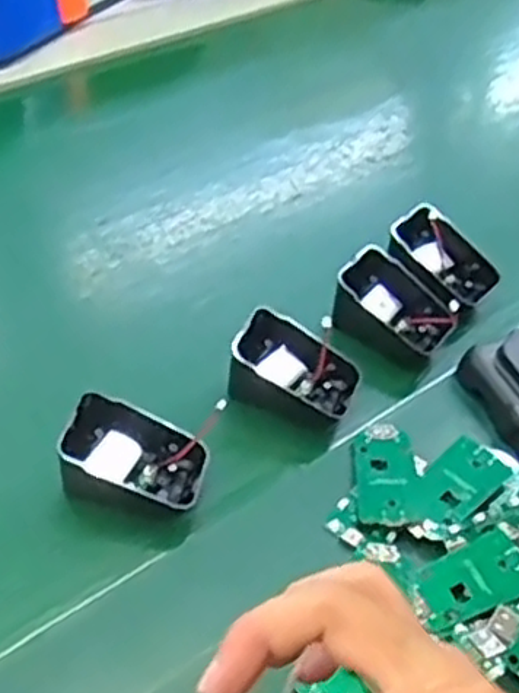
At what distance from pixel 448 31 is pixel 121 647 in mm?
743

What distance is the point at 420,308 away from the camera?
0.528m

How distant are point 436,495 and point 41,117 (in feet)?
1.641

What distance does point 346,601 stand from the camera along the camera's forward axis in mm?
265

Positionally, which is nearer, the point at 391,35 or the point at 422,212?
the point at 422,212

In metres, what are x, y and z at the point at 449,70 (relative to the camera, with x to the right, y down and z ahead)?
(0.190, -0.275, 0.914)

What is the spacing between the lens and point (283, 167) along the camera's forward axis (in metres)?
0.653

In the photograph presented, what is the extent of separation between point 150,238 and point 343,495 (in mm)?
233

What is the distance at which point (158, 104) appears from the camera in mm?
825

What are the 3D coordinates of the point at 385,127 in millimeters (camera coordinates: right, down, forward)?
(97, -168, 702)

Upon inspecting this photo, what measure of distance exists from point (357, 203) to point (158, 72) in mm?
288

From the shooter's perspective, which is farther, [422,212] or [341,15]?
[341,15]

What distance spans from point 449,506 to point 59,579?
0.191 m

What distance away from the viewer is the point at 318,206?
62.4 cm

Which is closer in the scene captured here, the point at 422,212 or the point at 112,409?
the point at 112,409

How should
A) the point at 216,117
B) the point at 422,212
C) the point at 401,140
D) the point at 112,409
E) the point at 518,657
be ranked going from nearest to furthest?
1. the point at 518,657
2. the point at 112,409
3. the point at 422,212
4. the point at 401,140
5. the point at 216,117

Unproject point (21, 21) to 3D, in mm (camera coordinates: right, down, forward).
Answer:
(-187, -254, 708)

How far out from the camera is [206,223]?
0.598 meters

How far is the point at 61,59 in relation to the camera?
0.756 meters

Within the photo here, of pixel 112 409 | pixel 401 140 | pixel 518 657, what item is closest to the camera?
pixel 518 657

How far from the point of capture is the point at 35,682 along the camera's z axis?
35.6 cm

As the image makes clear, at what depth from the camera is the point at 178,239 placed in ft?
1.913

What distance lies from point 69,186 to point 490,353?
441 mm
